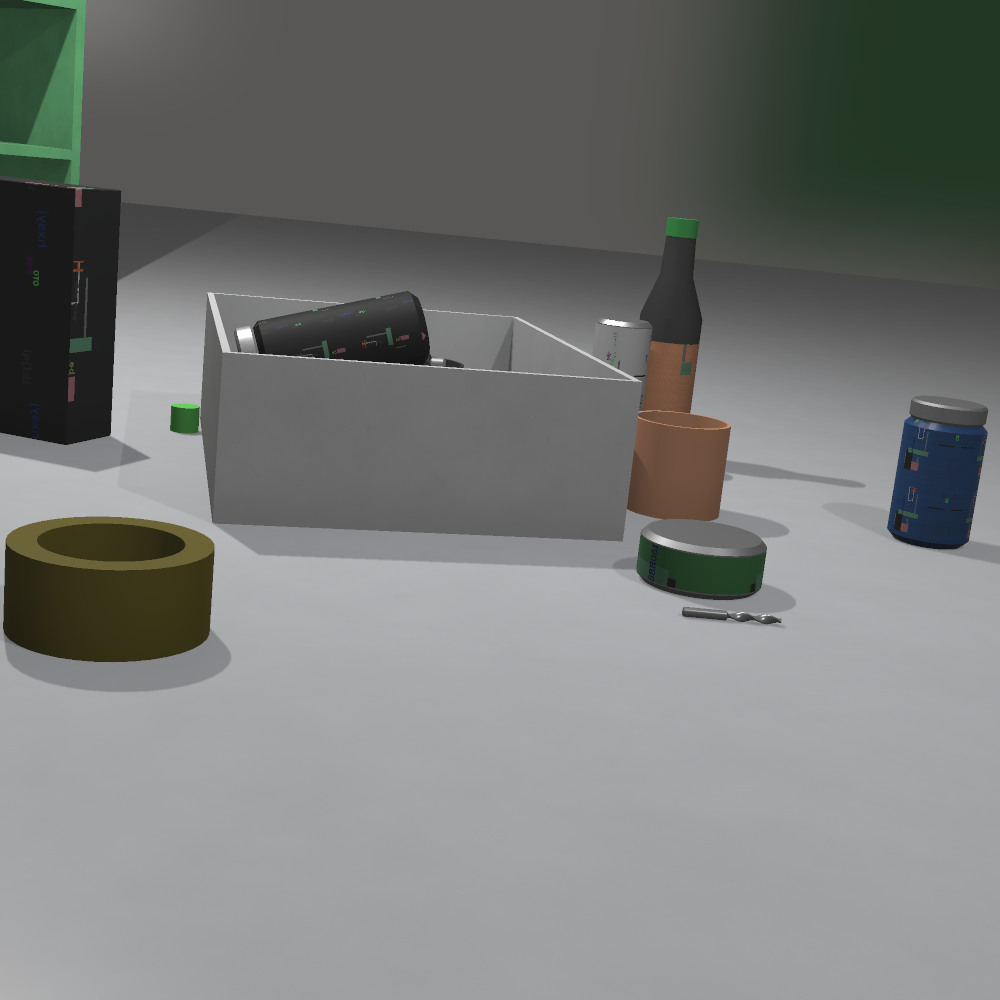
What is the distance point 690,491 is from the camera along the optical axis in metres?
1.18

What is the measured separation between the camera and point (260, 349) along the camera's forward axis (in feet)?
3.82

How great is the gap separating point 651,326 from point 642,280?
273.1 cm

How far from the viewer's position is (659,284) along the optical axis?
1.41 m

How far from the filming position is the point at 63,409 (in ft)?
4.00

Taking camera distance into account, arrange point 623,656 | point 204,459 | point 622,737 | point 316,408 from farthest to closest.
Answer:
point 204,459
point 316,408
point 623,656
point 622,737

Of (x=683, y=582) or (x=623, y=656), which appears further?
(x=683, y=582)

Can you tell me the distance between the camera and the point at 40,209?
47.05 inches

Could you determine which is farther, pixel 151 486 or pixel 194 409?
pixel 194 409

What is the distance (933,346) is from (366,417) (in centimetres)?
217.4

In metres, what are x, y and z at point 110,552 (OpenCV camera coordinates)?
(-0.216, 0.029, 0.817)

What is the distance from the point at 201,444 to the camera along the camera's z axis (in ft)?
4.22

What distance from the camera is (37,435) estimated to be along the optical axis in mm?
1234

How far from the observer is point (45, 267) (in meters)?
1.20

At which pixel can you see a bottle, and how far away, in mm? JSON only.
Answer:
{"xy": [673, 323], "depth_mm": 1394}

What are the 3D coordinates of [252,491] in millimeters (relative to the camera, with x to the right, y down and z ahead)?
(-172, -6, 1026)

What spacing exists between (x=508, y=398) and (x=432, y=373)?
0.06 metres

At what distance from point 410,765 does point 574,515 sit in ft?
1.49
